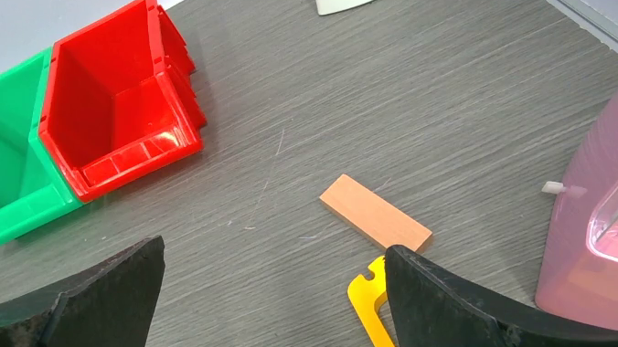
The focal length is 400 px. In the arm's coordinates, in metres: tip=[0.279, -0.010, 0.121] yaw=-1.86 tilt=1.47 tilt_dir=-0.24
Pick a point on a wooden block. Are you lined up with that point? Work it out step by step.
Wooden block: pixel (362, 209)
Going straight down, the gripper lands at: (345, 330)
Error right in the picture ≈ 0.021 m
Error up in the picture ≈ 0.073 m
Picture right, in the arm's axes = (cos(yaw), sin(yaw)) = (cos(-1.86), sin(-1.86)) = (-0.285, -0.958)
Picture up, in the arm's axes = (-sin(yaw), cos(yaw)) = (0.958, -0.285)
Move = error right × picture right + error up × picture up = 0.021 × (-0.285, -0.958) + 0.073 × (0.958, -0.285) = (0.064, -0.041) m
Target = tip + move = (0.279, -0.010) + (0.064, -0.041) = (0.343, -0.051) m
Distance to move = √(0.064² + (-0.041)²) = 0.076 m
Lined up (within 0.02 m)? 0.076 ≥ 0.02, so no
